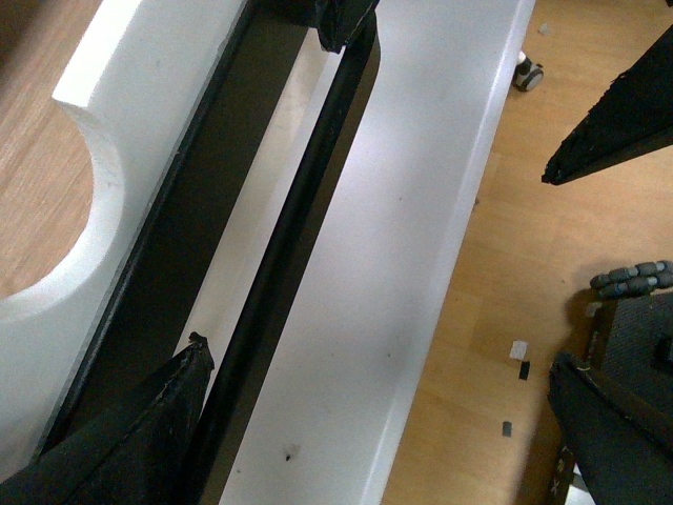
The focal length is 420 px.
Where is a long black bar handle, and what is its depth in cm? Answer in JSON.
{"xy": [294, 230], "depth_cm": 10.0}
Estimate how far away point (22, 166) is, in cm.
18.6
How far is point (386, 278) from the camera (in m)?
0.246
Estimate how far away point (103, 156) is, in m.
0.081
